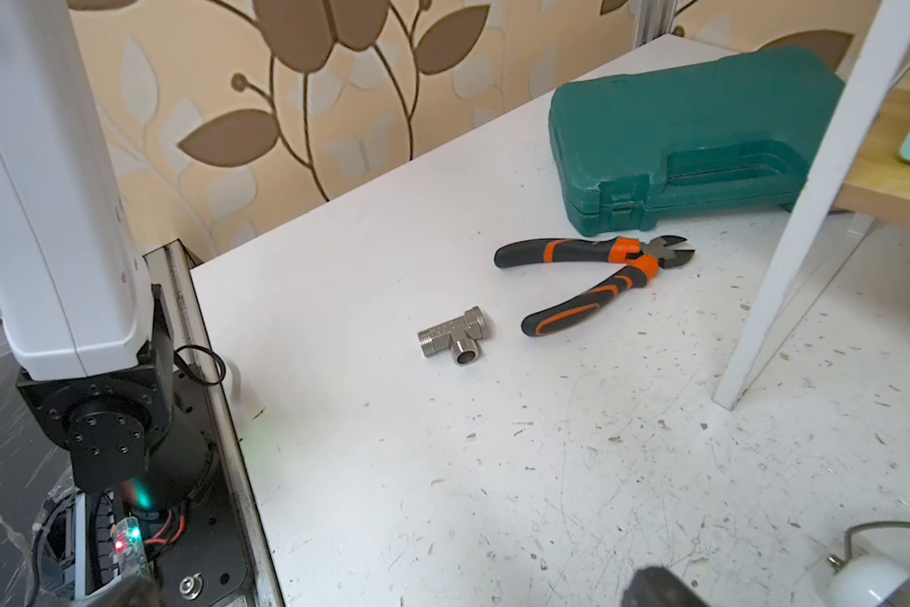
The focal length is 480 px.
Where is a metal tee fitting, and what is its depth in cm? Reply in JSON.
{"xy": [456, 334], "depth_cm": 37.2}
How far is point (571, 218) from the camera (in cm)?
44.3
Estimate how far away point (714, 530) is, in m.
0.267
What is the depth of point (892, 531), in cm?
24.9
